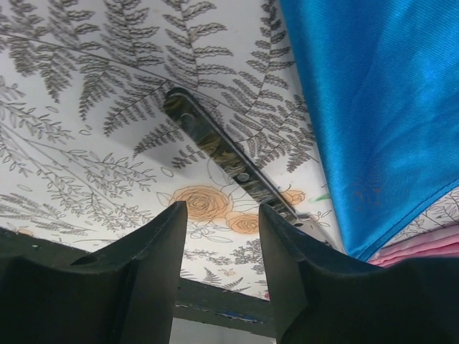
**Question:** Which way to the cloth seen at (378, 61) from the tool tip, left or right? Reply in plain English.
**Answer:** From the hand's current position, the cloth seen at (378, 61) is to the right.

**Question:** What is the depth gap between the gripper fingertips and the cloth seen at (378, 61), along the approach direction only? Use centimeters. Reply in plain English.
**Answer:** Depth-wise, along the approach, the cloth seen at (378, 61) lies in front of the fingers by 2.0 cm.

